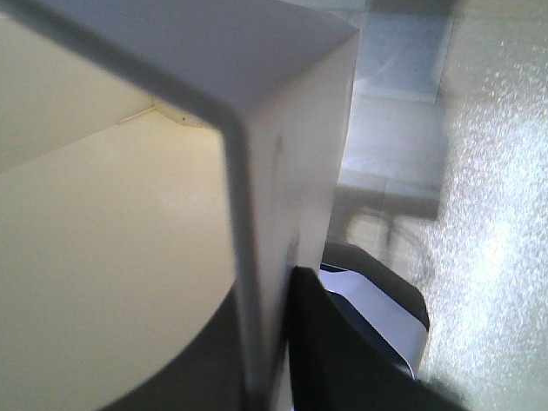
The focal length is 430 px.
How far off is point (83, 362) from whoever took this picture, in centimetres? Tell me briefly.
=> About 24.1 cm.
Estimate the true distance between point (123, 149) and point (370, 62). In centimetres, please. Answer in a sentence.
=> The distance is about 44.8 cm.
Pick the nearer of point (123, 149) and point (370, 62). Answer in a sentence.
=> That's point (123, 149).
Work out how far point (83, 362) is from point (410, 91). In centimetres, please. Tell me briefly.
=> Best guess: 63.7 cm.
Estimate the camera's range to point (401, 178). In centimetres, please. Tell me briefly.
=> About 77.0 cm.
